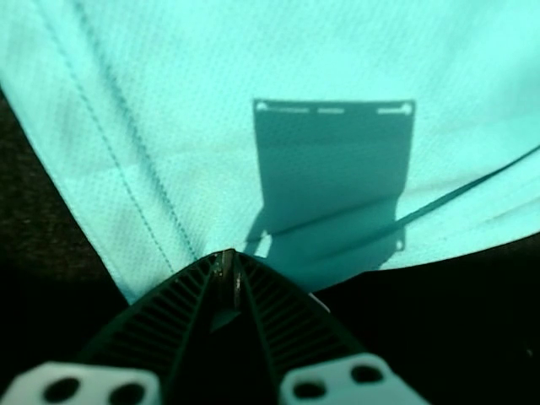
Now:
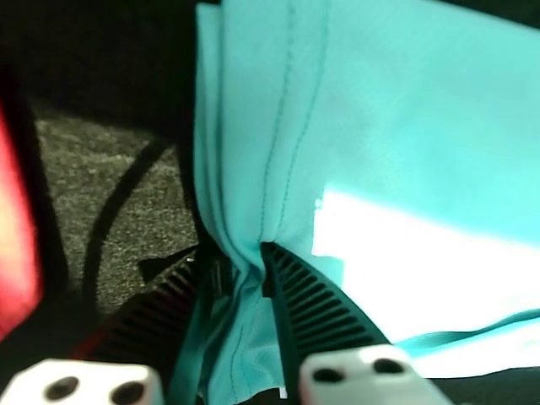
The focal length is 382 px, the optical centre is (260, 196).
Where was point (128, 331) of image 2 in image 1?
on the gripper
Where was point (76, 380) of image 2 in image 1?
on the gripper
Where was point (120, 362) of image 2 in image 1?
on the gripper
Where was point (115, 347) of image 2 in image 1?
on the gripper
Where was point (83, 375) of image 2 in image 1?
on the gripper
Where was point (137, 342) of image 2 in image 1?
on the gripper
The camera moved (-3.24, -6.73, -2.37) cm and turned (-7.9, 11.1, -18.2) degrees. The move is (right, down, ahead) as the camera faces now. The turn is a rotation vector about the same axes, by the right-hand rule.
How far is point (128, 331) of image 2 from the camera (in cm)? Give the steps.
Match in image 1: it moves with the camera, so can't triangulate
Estimated depth ≈ 8.8 cm
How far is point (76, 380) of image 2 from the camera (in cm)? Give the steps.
Match in image 1: it moves with the camera, so can't triangulate
Estimated depth ≈ 7.3 cm
